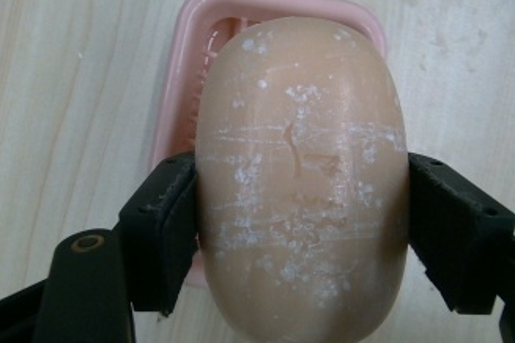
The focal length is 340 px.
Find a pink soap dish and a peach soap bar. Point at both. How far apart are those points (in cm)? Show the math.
Pink soap dish: pixel (226, 7), depth ≈ 14.1 cm
Peach soap bar: pixel (303, 159), depth ≈ 7.6 cm
Difference across the image ≈ 6.7 cm
Depth difference = 14.1 − 7.6 = 6.5 cm
Distance = √(difference across the image² + depth difference²) = √(6.7² + 6.5²) = 9.3 cm
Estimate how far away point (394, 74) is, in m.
0.166
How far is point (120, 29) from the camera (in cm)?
16.7
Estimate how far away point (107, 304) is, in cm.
5.2
